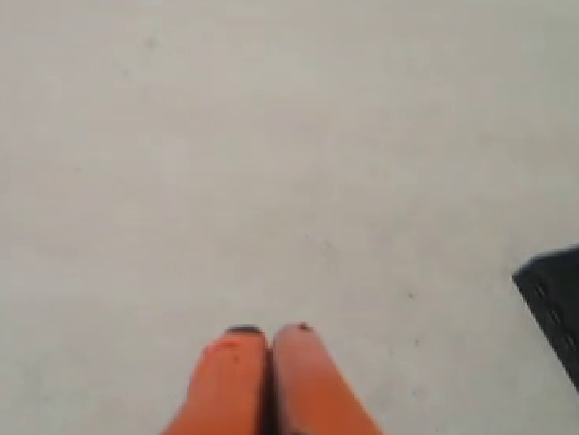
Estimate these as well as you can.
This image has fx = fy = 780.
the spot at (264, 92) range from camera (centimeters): 45
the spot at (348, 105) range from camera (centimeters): 46
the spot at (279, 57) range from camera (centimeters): 47
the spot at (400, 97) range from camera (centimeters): 48
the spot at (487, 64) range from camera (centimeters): 52
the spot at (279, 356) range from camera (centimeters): 11
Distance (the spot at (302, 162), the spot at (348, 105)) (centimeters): 6
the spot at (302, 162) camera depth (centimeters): 43
